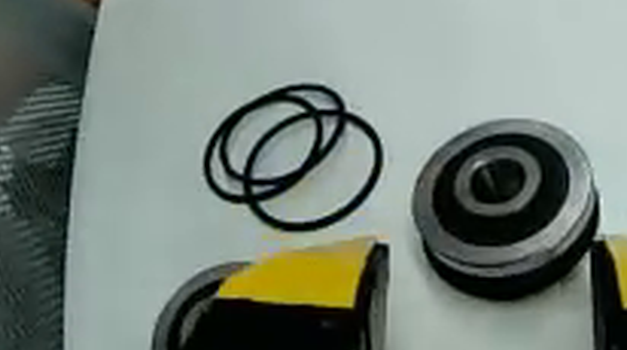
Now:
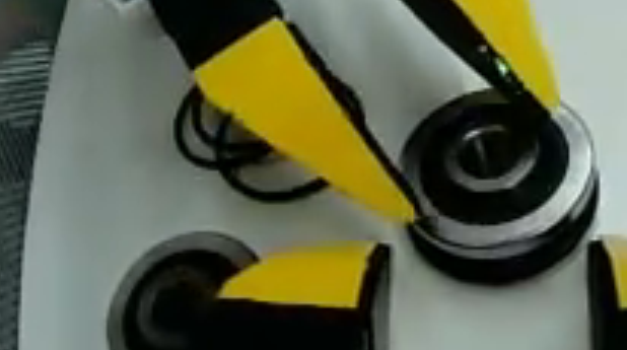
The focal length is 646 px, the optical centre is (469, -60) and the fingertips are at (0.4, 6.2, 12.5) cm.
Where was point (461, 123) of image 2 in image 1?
[471, 152]
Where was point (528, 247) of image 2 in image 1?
[534, 264]
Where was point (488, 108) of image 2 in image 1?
[496, 137]
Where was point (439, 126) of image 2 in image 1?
[451, 155]
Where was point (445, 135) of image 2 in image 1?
[457, 163]
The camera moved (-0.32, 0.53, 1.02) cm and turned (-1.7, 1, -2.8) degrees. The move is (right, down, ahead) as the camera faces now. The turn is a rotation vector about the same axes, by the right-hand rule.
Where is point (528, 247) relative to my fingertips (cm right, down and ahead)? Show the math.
Same point in image 1: (534, 264)
Lens distortion: noticeable, but triangulation still works here
Without the rotation = (534, 264) rotated by (1.7, -1, 2.8) degrees = (507, 242)
Disparity in x = 507 - 528 = -21 px
Pixels from centre = 507 - 469 = 38 px
Depth = (focal length * move right - pixels from centre * move ahead) / disparity = (646 * (-0.32) - 38 * 1.02) / (-21) = (-206.72 - 38.76) / (-21) = -245.48 / (-21) = 11.7 cm
Right of the camera ≈ 1.2 cm
Down from the camera ≈ 6.1 cm
Offset = (right, down, depth) - fingertips = (1.2, 6.1, 11.7) - (0.4, 6.2, 12.5) = (0.8, -0.1, -0.8) cm
Between the fingers? yes
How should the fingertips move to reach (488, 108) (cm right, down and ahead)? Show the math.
Same point in image 1: (496, 137)
Lens distortion: too large to triangulate
Estimated depth ≈ 13.4 cm
Right of the camera = (x - centre x) * depth / focal length = (488 - 469) * 13.4 / 646 = 0.4 cm
Down from the camera = (y - centre y) * depth / focal length = (108 - (-60)) * 13.4 / 646 = 3.5 cm
Offset = (right, down, depth) - fingertips = (0.4, 3.5, 13.4) - (0.4, 6.2, 12.5) = (0.0, -2.7, 0.9) cm
Between the fingers? no
